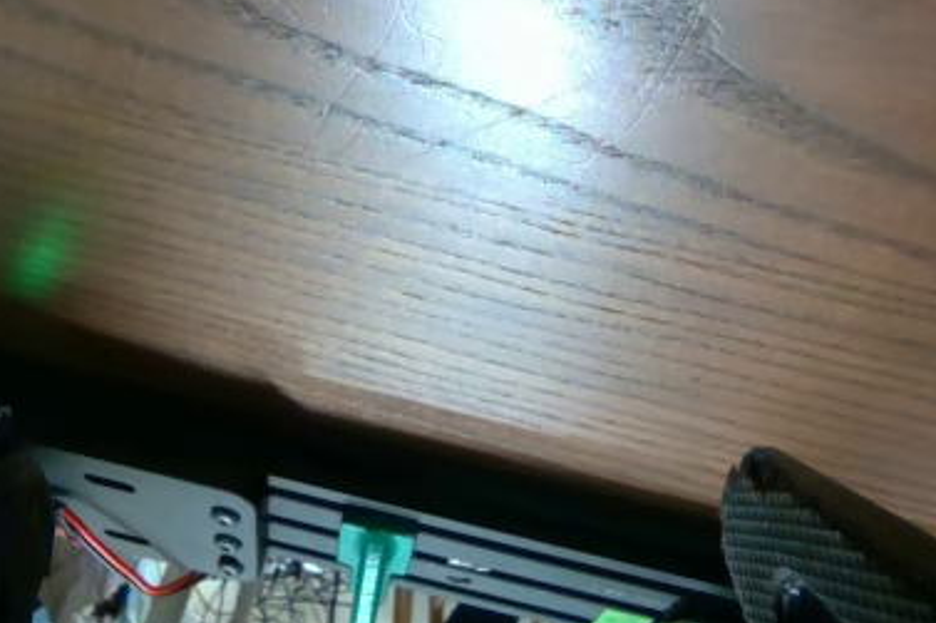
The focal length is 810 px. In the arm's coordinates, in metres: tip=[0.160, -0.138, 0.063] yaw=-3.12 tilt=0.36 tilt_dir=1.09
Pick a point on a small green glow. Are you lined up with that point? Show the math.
Small green glow: pixel (38, 246)
Going straight down, the gripper lands at: (458, 110)
Offset right in the picture ≈ -0.104 m
Offset up in the picture ≈ -0.062 m
Picture right, in the arm's axes = (cos(yaw), sin(yaw)) = (cos(-3.12), sin(-3.12)) = (-1.000, -0.022)
Picture up, in the arm's axes = (-sin(yaw), cos(yaw)) = (0.022, -1.000)
Move = offset right × picture right + offset up × picture up = -0.104 × (-1.000, -0.022) + (-0.062) × (0.022, -1.000) = (0.103, 0.064) m
Target = tip + move = (0.160, -0.138) + (0.103, 0.064) = (0.263, -0.074) m
Distance to move = √(0.103² + 0.064²) = 0.121 m
Lined up (within 0.02 m)? 0.121 ≥ 0.02, so no
